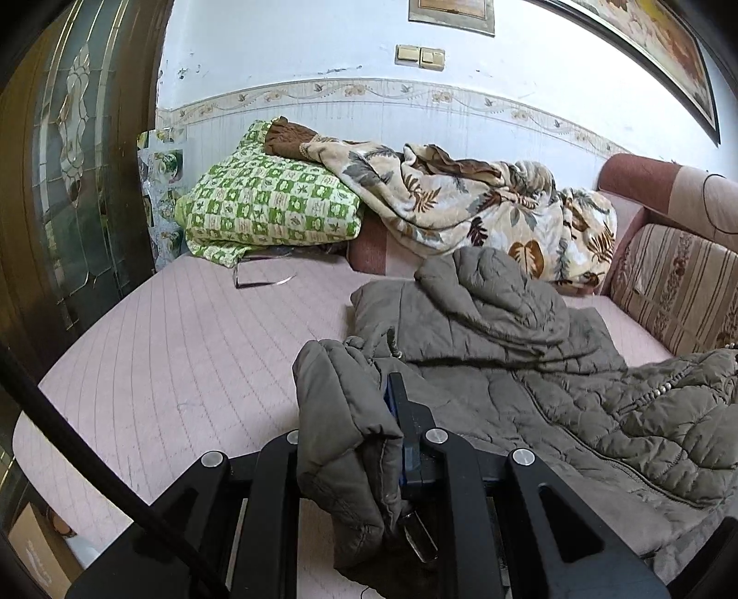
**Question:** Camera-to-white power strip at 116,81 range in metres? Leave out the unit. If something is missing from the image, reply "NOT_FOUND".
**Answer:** NOT_FOUND

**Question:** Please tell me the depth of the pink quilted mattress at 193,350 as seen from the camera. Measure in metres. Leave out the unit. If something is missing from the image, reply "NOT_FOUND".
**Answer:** 0.387

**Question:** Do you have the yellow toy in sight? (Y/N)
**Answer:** N.

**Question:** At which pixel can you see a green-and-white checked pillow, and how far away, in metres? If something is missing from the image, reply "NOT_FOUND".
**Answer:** 271,206, 0.615 m

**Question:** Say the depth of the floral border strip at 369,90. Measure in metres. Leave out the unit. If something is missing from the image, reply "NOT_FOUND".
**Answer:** 0.767

